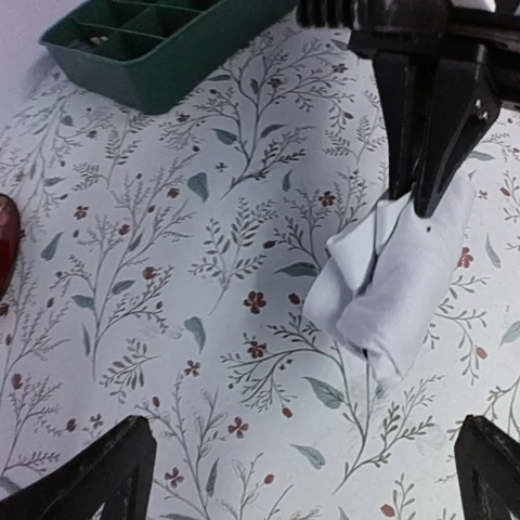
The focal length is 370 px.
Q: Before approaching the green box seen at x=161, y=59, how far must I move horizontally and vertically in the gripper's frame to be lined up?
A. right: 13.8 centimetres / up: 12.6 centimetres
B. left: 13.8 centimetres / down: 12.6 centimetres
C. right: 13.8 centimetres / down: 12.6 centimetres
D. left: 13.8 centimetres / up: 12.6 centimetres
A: D
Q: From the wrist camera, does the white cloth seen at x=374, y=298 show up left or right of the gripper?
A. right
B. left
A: A
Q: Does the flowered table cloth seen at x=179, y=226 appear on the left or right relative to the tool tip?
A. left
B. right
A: A
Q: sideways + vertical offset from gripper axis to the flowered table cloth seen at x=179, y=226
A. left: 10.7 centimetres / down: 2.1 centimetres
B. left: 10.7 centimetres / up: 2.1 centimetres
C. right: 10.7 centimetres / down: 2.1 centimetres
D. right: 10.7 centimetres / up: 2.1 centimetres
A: A
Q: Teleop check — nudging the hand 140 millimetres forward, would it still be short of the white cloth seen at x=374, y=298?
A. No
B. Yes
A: A
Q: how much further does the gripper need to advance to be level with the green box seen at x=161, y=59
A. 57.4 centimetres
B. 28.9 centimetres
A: B
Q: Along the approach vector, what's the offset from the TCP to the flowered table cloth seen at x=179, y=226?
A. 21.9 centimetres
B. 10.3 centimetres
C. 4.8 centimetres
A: A
